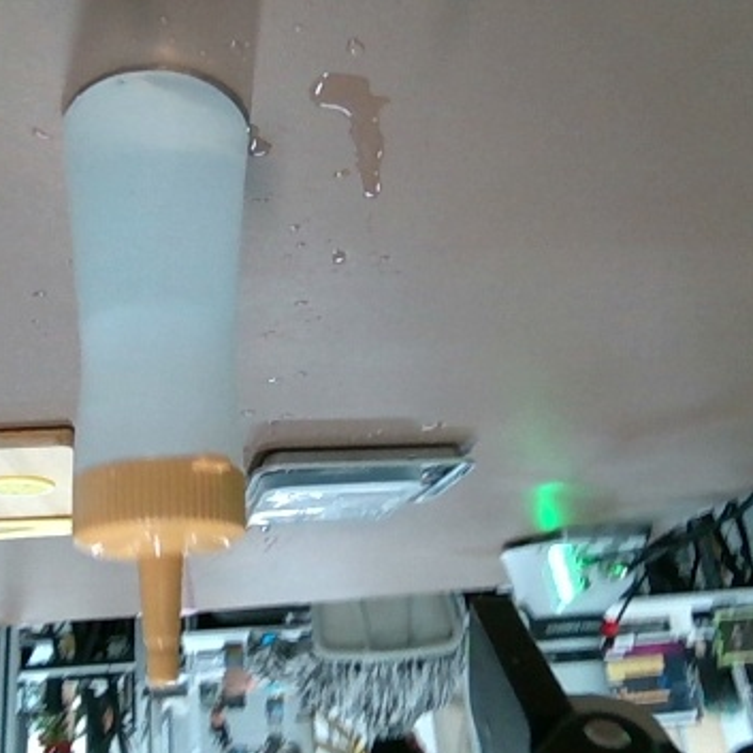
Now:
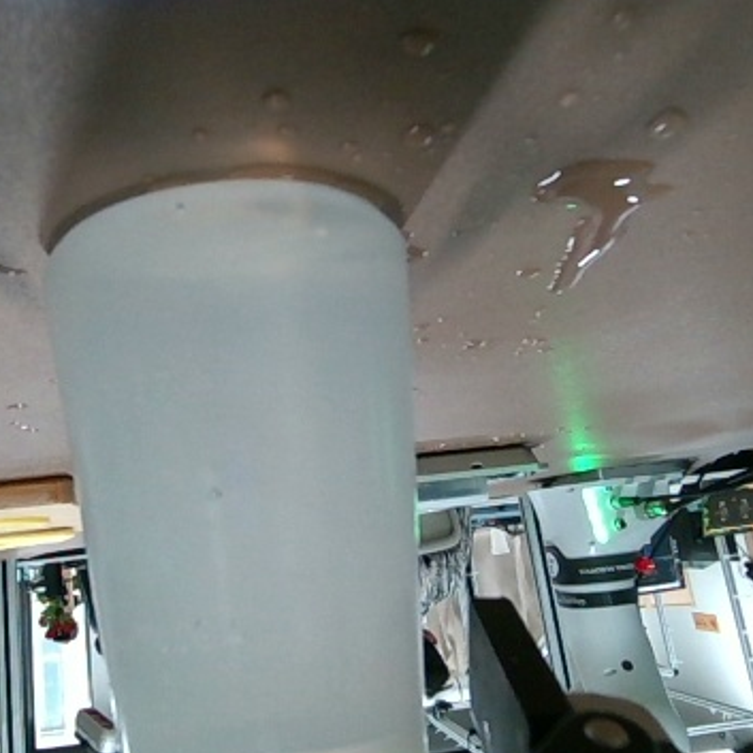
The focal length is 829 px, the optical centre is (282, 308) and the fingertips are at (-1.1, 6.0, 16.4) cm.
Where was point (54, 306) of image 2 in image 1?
[64, 158]
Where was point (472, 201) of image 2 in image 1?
[280, 103]
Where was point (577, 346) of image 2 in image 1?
[420, 272]
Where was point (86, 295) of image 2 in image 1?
[79, 148]
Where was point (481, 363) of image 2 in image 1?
[357, 287]
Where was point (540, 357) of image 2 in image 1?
[397, 280]
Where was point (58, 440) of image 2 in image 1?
[65, 358]
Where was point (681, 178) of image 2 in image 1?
[393, 92]
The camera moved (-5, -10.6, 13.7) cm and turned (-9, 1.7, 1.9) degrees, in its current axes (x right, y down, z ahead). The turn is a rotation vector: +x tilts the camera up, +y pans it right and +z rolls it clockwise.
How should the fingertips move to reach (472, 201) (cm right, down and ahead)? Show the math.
Match in image 1: (280, 103)
Lens distortion: small
Corrected for the turn = (280, 103) rotated by (9, -1.7, -1.9) degrees = (245, -42)
Shift in y = -42 - 201 = -243 px
Pixels from centre = -42 - 308 = -350 px
Depth = (focal length * move down - pixels from centre * move ahead) / shift = (829 * (-10.6) - (-350) * 13.7) / (-243) = (-8787.4 - (-4795)) / (-243) = -3992.4 / (-243) = 16.4 cm
Right of the camera = (x - centre x) * depth / focal length = (472 - 282) * 16.4 / 829 = 3.8 cm
Down from the camera = (y - centre y) * depth / focal length = (201 - 308) * 16.4 / 829 = -2.1 cm
Offset = (right, down, depth) - fingertips = (3.8, -2.1, 16.4) - (-1.1, 6.0, 16.4) = (4.9, -8.1, 0.0) cm
Would closing now pinch that exact spot? no
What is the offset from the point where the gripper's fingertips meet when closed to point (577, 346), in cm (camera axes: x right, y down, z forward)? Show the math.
Match in image 1: (420, 272)
Lens distortion: small
Corrected for the turn = (420, 272) rotated by (9, -1.7, -1.9) degrees = (394, 136)
Shift in y = 136 - 346 = -210 px
Pixels from centre = 136 - 308 = -172 px
Depth = (focal length * move down - pixels from centre * move ahead) / shift = (829 * (-10.6) - (-172) * 13.7) / (-210) = (-8787.4 - (-2356.4)) / (-210) = -6431 / (-210) = 30.6 cm
Right of the camera = (x - centre x) * depth / focal length = (577 - 282) * 30.6 / 829 = 10.9 cm
Down from the camera = (y - centre y) * depth / focal length = (346 - 308) * 30.6 / 829 = 1.4 cm
Offset = (right, down, depth) - fingertips = (10.9, 1.4, 30.6) - (-1.1, 6.0, 16.4) = (12.0, -4.6, 14.2) cm
Would closing now pinch that exact spot? no
